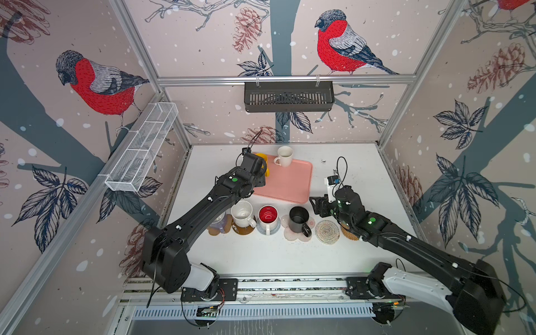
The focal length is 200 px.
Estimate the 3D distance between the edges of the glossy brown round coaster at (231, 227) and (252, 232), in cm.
9.2
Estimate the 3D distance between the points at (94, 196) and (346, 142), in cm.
121.2
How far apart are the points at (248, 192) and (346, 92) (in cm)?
75.5
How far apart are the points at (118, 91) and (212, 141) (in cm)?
56.1
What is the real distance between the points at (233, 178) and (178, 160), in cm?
75.1
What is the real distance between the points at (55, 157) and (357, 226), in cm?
83.6
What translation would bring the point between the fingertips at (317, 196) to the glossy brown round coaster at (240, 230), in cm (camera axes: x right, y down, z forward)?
-32.2, 16.0, 7.2
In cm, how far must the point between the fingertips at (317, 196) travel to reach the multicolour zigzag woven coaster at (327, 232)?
18.7
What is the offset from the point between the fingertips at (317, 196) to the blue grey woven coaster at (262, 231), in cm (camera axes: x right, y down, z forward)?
-22.6, 16.3, 7.1
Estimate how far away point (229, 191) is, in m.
0.546
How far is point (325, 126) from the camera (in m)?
1.192
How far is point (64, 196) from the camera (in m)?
0.552
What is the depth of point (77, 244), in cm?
58.3
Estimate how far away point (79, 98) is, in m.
0.604
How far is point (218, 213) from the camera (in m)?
0.518
